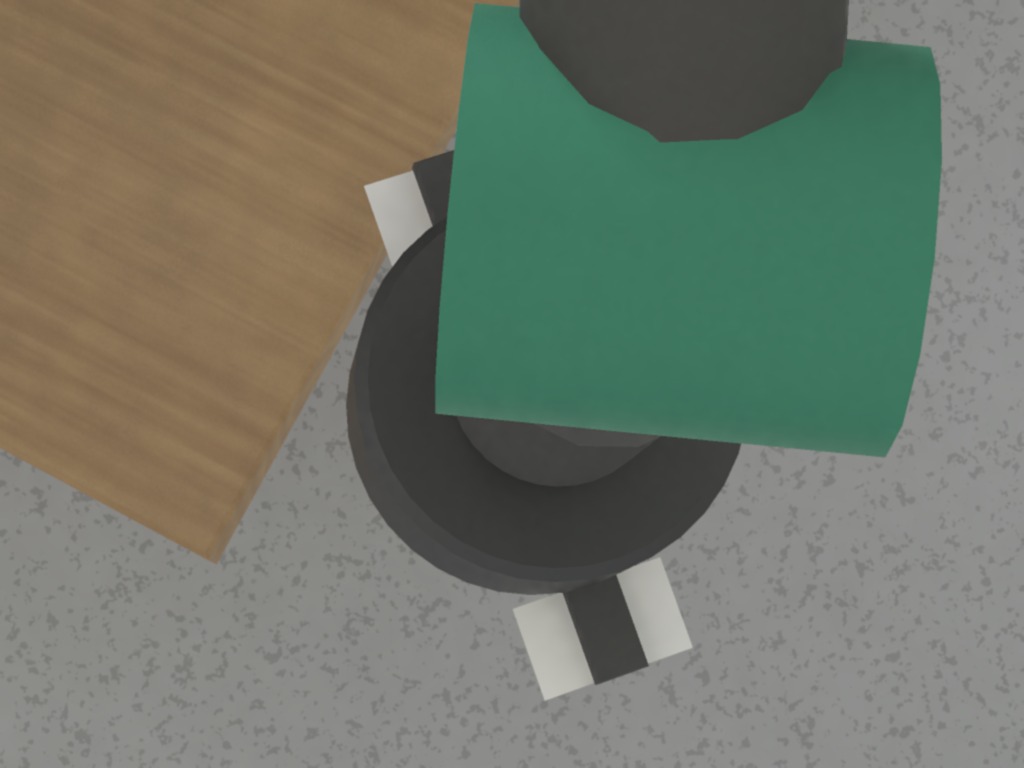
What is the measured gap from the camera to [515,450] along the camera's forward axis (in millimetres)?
458

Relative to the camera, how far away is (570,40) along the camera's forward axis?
0.33 metres

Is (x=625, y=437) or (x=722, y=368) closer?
(x=722, y=368)

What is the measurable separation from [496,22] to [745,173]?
0.146ft

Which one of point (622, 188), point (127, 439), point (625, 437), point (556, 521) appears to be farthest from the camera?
point (127, 439)

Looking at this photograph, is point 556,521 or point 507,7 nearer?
point 507,7

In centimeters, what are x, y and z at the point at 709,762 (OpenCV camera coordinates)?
(12.7, 24.4, 151.1)

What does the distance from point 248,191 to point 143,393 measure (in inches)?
3.19

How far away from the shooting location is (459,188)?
32.5 centimetres

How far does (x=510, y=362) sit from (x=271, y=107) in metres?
0.52

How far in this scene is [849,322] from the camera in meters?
0.33

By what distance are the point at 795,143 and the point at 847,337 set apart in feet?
0.09

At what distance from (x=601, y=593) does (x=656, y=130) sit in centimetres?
22.2

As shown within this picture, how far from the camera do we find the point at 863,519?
153.2 centimetres

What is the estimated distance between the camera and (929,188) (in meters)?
0.33

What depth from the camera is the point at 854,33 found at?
157.6 centimetres

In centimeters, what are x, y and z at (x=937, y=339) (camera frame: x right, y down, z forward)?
(28.1, -2.9, 154.8)

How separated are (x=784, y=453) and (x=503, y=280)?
1.23 meters

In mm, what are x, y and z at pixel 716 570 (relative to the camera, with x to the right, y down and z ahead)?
(133, 122, 1527)

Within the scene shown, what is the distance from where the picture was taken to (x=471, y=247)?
1.069 feet

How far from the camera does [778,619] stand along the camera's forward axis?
4.998 ft

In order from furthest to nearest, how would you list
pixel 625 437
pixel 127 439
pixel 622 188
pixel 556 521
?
1. pixel 127 439
2. pixel 556 521
3. pixel 625 437
4. pixel 622 188

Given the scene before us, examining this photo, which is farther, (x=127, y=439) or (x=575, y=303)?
(x=127, y=439)
